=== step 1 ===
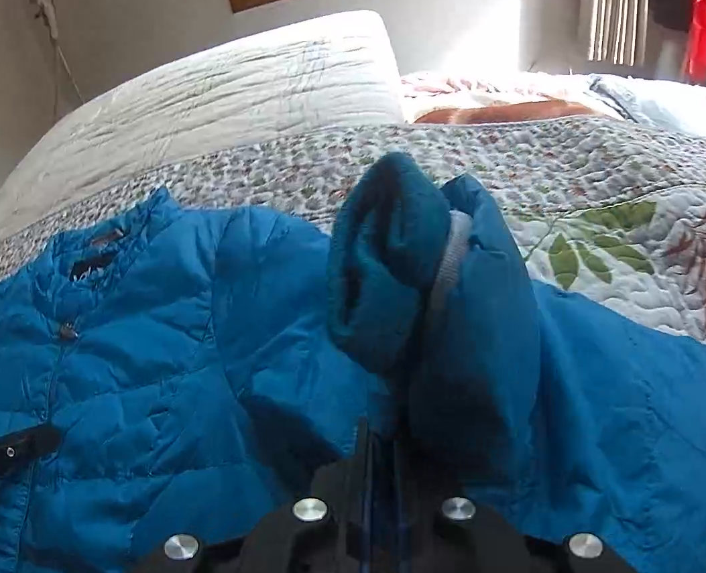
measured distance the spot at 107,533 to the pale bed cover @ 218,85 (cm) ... 68.2
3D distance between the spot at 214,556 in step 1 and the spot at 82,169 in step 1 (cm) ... 70.9
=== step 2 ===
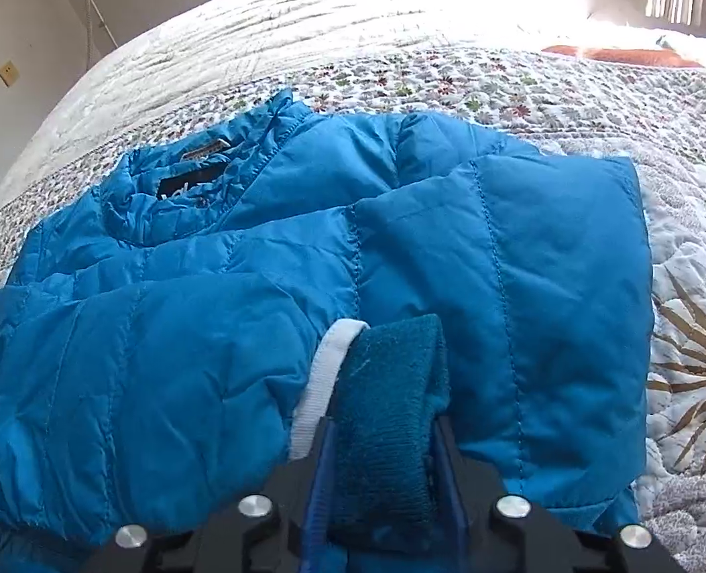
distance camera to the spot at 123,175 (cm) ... 29.3
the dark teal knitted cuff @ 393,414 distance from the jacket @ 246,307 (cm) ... 7.6
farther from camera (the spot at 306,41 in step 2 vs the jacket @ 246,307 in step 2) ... spot at 306,41 in step 2
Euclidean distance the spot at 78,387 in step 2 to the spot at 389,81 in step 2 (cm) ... 31.3
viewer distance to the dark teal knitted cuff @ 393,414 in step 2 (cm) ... 10.9
